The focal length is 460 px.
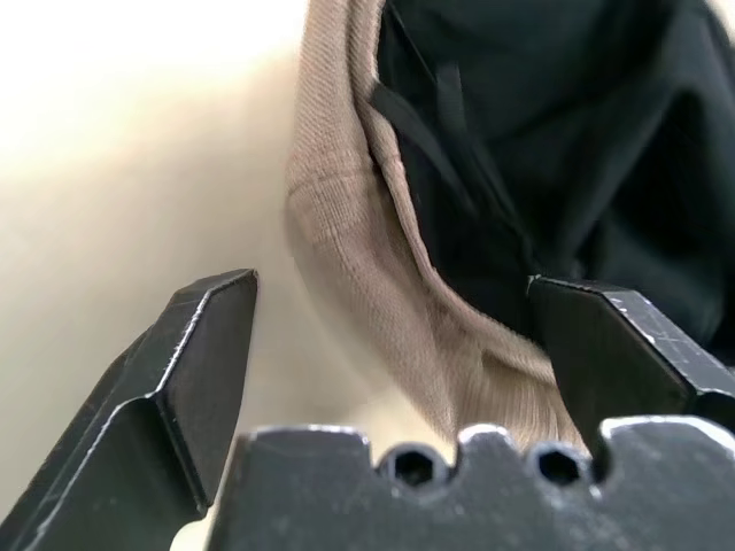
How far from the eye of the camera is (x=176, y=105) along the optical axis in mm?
113

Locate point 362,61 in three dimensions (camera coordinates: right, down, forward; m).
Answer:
(0.000, -0.049, 0.104)

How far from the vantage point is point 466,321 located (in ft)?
0.344

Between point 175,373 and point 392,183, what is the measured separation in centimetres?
6.5

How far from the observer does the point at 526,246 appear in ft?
0.389

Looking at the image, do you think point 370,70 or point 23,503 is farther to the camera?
point 370,70

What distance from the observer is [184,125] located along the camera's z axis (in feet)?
0.369

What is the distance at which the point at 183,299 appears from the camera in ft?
0.250

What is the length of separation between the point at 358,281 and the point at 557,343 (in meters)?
0.043

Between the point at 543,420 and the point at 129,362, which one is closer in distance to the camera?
the point at 129,362

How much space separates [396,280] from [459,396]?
0.031 m

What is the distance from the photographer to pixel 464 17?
0.407 feet

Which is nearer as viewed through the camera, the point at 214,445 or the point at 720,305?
the point at 214,445

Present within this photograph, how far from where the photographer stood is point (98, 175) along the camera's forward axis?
0.340 ft

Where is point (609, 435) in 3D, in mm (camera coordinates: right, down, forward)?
(30, 19, 54)

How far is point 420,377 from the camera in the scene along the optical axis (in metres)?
0.104

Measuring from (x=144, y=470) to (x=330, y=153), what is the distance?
6.9 cm
